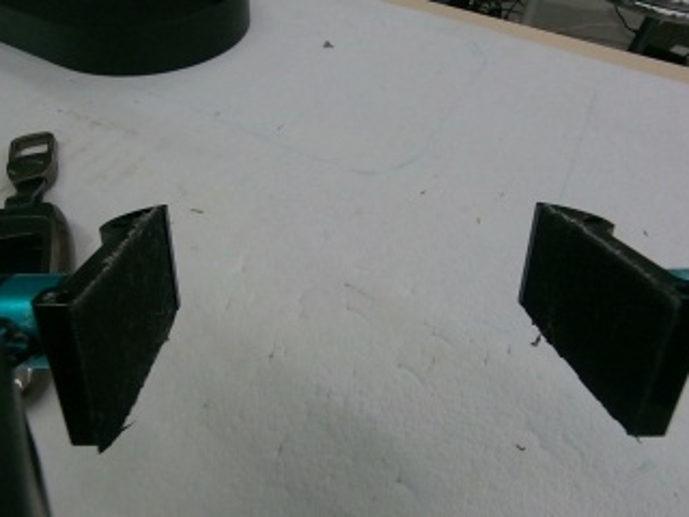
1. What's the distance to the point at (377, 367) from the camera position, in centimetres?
16.6
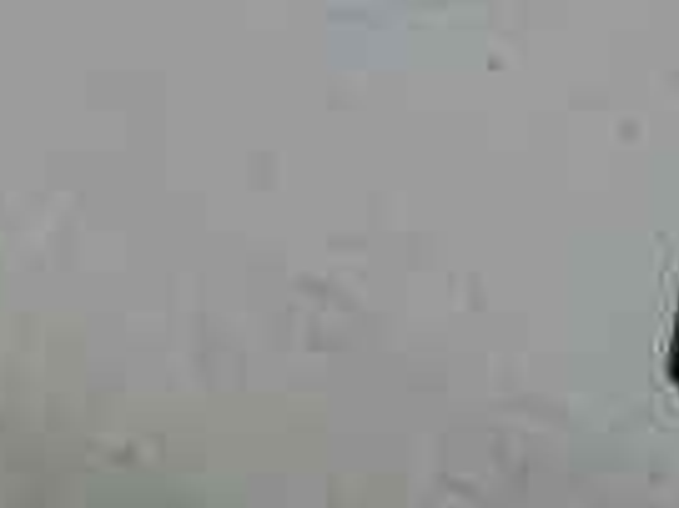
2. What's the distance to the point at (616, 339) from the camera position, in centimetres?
18.2
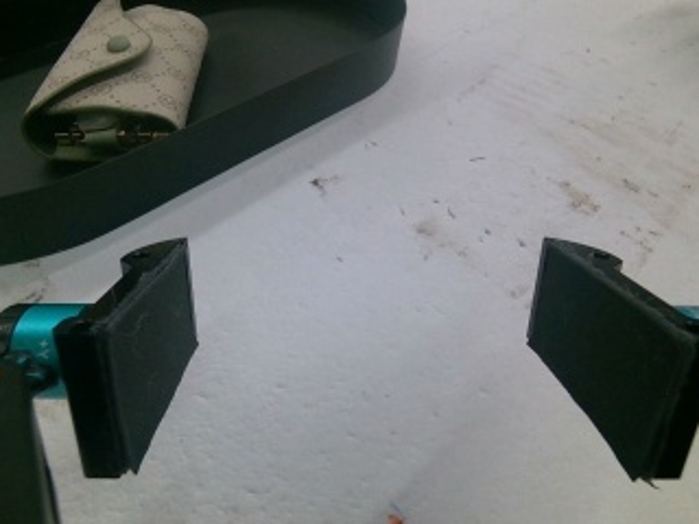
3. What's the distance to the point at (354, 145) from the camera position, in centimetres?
23.3
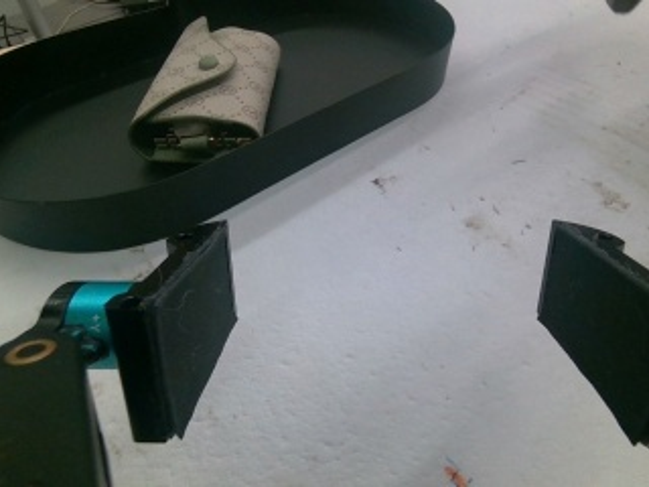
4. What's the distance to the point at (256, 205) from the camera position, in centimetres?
21.2
